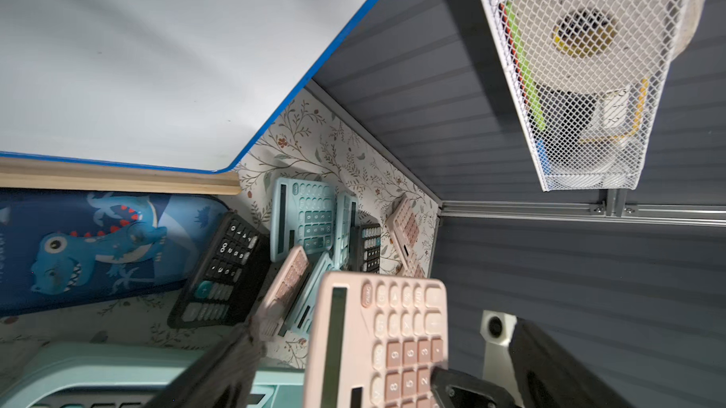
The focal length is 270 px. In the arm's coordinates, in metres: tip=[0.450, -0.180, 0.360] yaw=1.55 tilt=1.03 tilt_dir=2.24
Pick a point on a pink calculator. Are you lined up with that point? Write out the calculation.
Pink calculator: at (380, 318)
Spot straight below the gripper: (152, 257)
Gap right in the image: about 0.095 m
Gap up in the image: about -0.035 m
Image right, in the arm's axes = (cos(yaw), sin(yaw)) = (cos(1.55), sin(1.55)) = (0.021, 1.000)
Image up, in the arm's axes = (-sin(yaw), cos(yaw)) = (-1.000, 0.021)
Move = gap right * image right + gap up * image up = 0.095 * (0.021, 1.000) + (-0.035) * (-1.000, 0.021) = (0.037, 0.094) m
Goal = tip + move = (0.450, -0.180) + (0.037, 0.094) = (0.487, -0.086) m
Length of the move = sqrt(0.037^2 + 0.094^2) = 0.101 m
Lined up (within 0.02 m)? 0.101 >= 0.02, so no
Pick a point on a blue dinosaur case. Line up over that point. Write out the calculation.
Blue dinosaur case: at (88, 247)
Spot straight below the gripper: (152, 257)
Gap right in the image: about -0.047 m
Gap up in the image: about 0.015 m
Image right, in the arm's axes = (cos(yaw), sin(yaw)) = (cos(1.55), sin(1.55)) = (0.021, 1.000)
Image up, in the arm's axes = (-sin(yaw), cos(yaw)) = (-1.000, 0.021)
Move = gap right * image right + gap up * image up = -0.047 * (0.021, 1.000) + 0.015 * (-1.000, 0.021) = (-0.016, -0.047) m
Goal = tip + move = (0.450, -0.180) + (-0.016, -0.047) = (0.434, -0.227) m
Length of the move = sqrt((-0.016)^2 + (-0.047)^2) = 0.050 m
Lined up already (within 0.02 m)? 0.050 >= 0.02, so no
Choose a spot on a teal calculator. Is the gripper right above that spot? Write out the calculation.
Teal calculator: at (303, 200)
Spot straight below the gripper: (152, 257)
Gap right in the image: about 0.196 m
Gap up in the image: about 0.066 m
Image right, in the arm's axes = (cos(yaw), sin(yaw)) = (cos(1.55), sin(1.55)) = (0.021, 1.000)
Image up, in the arm's axes = (-sin(yaw), cos(yaw)) = (-1.000, 0.021)
Move = gap right * image right + gap up * image up = 0.196 * (0.021, 1.000) + 0.066 * (-1.000, 0.021) = (-0.062, 0.197) m
Goal = tip + move = (0.450, -0.180) + (-0.062, 0.197) = (0.388, 0.017) m
Length of the move = sqrt((-0.062)^2 + 0.197^2) = 0.207 m
Lined up (within 0.02 m)? 0.207 >= 0.02, so no
